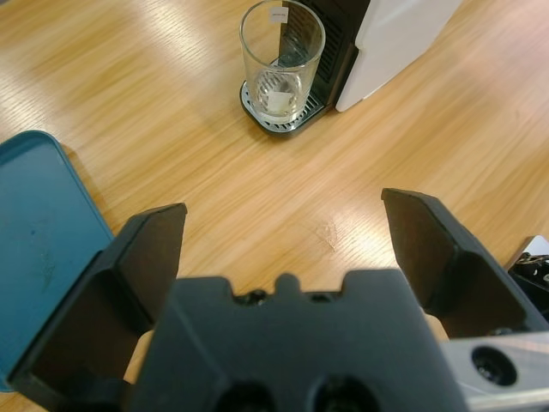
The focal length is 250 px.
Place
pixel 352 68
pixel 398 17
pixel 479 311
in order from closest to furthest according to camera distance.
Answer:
pixel 479 311 < pixel 398 17 < pixel 352 68

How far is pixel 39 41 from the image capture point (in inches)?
12.19

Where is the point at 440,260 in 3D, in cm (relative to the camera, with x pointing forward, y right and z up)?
(7.9, 5.0, -1.2)

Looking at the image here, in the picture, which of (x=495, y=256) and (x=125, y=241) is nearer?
(x=125, y=241)

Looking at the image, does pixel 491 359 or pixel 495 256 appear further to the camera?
pixel 495 256

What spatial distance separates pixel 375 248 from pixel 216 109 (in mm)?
253

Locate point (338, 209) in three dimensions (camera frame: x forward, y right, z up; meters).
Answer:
(0.301, 0.069, 0.016)

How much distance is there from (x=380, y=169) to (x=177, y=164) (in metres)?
0.243

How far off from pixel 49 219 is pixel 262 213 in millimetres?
226

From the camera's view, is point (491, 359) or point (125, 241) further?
point (125, 241)

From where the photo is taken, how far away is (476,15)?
0.384 meters

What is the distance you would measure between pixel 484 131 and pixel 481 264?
0.373 m

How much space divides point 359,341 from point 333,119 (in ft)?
1.055

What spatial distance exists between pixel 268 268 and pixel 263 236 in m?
0.036

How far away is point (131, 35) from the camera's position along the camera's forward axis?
32.2cm

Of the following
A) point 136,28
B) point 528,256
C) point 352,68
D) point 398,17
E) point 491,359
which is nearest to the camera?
point 491,359

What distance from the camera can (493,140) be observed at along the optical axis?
339 millimetres

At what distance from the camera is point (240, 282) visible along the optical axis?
0.274 m

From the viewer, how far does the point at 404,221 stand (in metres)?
0.103

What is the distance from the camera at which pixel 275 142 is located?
0.311 m

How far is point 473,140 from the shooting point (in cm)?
33.6

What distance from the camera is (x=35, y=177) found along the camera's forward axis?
0.274 m

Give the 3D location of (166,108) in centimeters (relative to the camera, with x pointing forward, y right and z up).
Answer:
(30.7, -13.6, 13.7)
